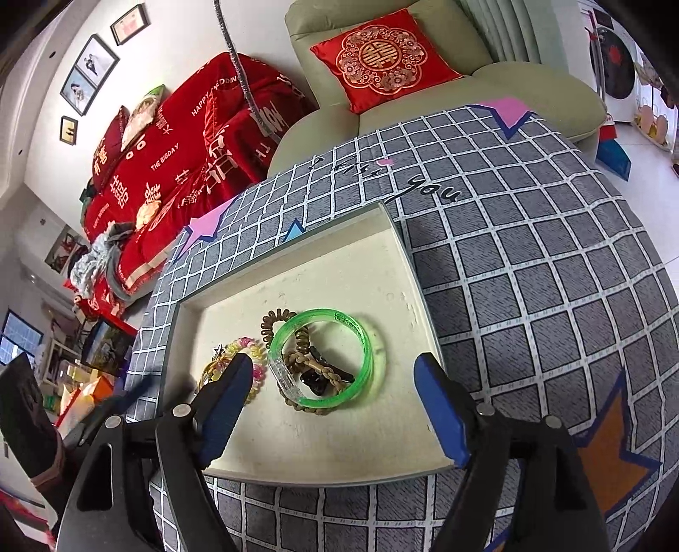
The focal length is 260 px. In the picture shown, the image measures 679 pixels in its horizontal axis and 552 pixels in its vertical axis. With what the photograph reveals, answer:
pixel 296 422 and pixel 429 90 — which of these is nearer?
pixel 296 422

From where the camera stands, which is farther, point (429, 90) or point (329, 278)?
point (429, 90)

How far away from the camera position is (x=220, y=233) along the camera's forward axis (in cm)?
42.0

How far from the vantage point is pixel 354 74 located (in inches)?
25.36

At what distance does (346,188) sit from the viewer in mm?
309

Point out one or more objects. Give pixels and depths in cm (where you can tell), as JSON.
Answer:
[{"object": "shallow cream tray", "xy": [348, 272], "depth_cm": 23.7}, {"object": "brown braided cord", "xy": [316, 367]}, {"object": "brown coil hair tie", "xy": [276, 323]}]

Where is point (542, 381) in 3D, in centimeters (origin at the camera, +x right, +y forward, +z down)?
(13.4, 11.9, 5.9)

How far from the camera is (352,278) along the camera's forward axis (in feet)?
0.763

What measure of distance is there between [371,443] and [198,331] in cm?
25.5

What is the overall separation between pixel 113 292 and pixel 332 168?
1.891 m

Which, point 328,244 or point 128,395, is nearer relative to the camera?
point 328,244

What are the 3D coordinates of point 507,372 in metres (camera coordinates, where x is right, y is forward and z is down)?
(0.113, 0.135, 0.053)

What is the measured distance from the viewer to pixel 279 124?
0.870 metres

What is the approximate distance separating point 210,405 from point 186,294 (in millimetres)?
364

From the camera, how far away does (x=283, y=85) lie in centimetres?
101.9

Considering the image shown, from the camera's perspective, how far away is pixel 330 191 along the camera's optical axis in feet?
1.049

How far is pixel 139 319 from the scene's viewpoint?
4.968 feet

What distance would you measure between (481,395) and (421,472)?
6.5 cm
